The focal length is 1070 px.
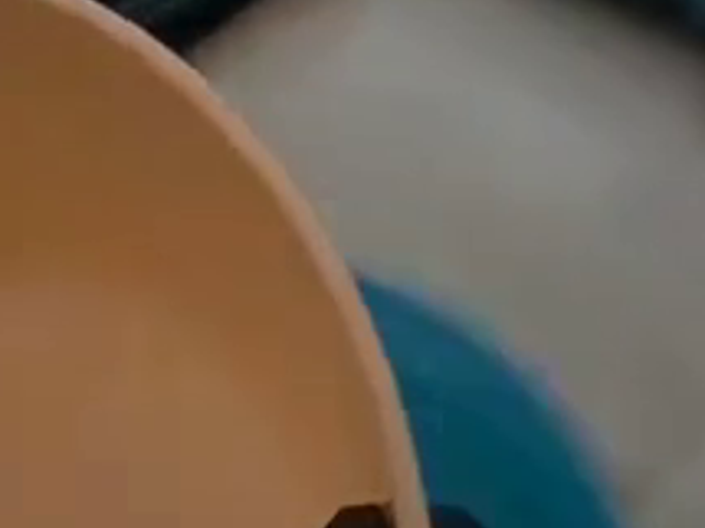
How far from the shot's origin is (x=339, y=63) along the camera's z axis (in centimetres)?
40.6

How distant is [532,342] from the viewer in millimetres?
299

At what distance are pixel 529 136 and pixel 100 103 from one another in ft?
0.80

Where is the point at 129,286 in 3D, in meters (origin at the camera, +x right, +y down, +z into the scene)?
(-0.030, 0.003, 0.141)

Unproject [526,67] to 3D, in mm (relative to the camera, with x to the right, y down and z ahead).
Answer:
(58, -66, 375)

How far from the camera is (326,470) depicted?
126 mm

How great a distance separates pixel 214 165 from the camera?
0.11 meters

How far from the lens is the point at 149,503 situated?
0.14 metres

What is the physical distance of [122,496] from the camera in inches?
5.50

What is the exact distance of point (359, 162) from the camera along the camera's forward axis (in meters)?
0.37

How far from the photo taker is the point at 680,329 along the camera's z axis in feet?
0.95

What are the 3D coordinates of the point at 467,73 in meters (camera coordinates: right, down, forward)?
(0.039, -0.065, 0.381)

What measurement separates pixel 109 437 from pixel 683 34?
0.28m

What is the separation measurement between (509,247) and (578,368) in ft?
0.16

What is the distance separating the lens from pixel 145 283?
140 millimetres
